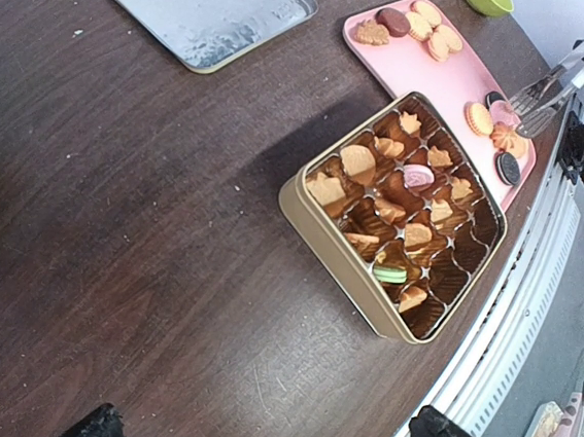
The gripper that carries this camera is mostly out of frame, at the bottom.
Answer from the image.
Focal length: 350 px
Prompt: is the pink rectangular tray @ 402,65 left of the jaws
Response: no

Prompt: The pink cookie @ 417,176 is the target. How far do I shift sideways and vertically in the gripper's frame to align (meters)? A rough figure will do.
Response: 0.14 m to the right / 0.03 m up

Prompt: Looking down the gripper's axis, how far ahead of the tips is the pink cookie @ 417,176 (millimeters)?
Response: around 235 mm

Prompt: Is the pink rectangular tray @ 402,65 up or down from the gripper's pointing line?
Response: up

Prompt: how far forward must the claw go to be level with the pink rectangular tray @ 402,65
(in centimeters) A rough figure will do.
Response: around 36 cm

